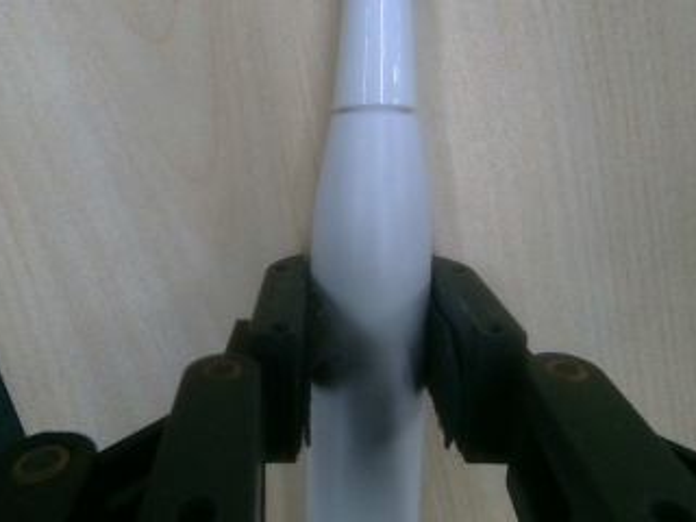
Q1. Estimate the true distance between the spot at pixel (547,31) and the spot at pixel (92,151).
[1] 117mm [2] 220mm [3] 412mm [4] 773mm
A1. [1] 117mm

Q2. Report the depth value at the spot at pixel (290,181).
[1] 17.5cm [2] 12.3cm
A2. [2] 12.3cm

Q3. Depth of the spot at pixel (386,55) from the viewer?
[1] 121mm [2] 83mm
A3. [2] 83mm

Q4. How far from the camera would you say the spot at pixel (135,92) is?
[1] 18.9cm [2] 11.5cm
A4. [2] 11.5cm

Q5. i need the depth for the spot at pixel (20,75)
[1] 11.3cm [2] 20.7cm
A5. [1] 11.3cm

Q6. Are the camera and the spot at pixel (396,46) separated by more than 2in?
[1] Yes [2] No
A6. [1] Yes

